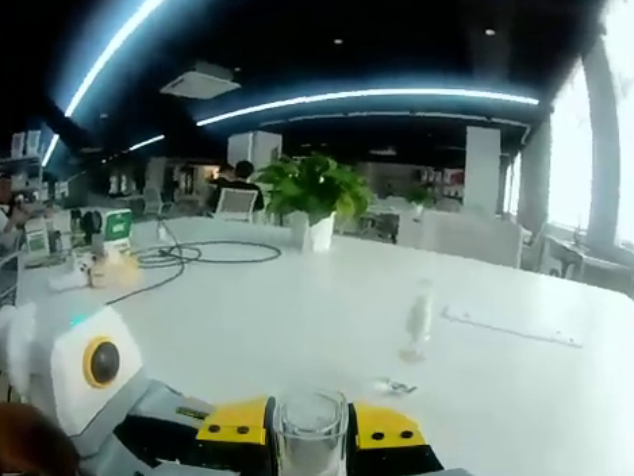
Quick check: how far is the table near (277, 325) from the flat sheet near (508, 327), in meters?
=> roughly 0.41 meters
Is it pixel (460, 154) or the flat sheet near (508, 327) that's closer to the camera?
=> The flat sheet near (508, 327) is closer to the camera.
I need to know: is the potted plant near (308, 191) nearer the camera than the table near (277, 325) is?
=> No
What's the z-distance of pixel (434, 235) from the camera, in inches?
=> About 45 inches from the camera.
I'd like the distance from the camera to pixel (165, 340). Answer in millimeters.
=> Maybe 330 millimeters.
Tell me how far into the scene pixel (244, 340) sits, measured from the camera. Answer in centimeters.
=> Around 36 centimeters.
